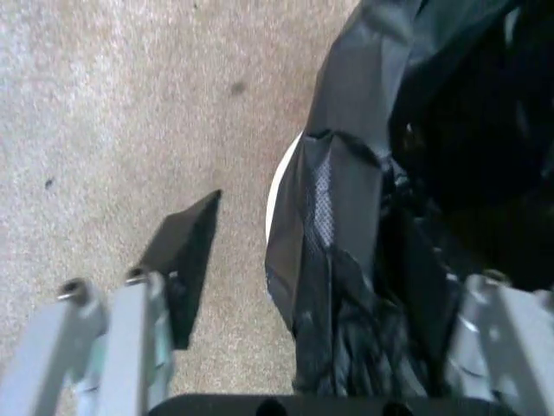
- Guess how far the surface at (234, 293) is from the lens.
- about 347 millimetres
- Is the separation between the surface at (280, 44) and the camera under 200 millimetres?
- no
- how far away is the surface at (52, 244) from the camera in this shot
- about 304 millimetres
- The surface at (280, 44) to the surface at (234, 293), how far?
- about 244 millimetres
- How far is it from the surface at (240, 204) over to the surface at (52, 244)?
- about 208 millimetres
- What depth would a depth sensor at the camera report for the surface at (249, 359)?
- about 353 millimetres
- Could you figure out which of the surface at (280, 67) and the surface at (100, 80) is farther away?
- the surface at (280, 67)
